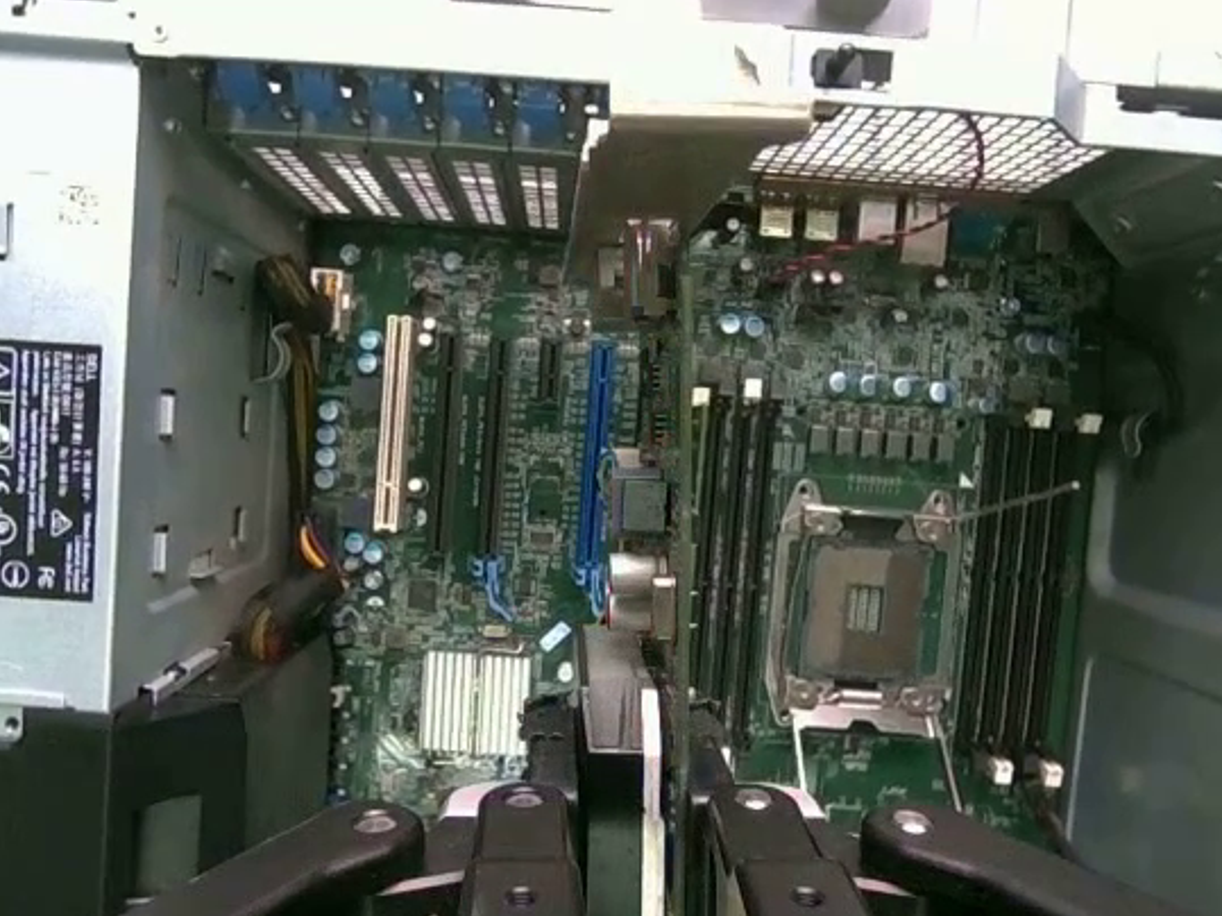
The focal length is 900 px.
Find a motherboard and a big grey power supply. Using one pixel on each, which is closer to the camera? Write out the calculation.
Motherboard: at (504, 504), depth ≈ 36.6 cm
Big grey power supply: at (7, 370), depth ≈ 22.1 cm
Compare the depths: 22.1 < 36.6
Answer: big grey power supply
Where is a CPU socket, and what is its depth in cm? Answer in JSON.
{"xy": [853, 595], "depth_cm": 36.7}
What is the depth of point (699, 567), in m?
0.365
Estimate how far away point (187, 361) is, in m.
0.258
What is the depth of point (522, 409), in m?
0.365
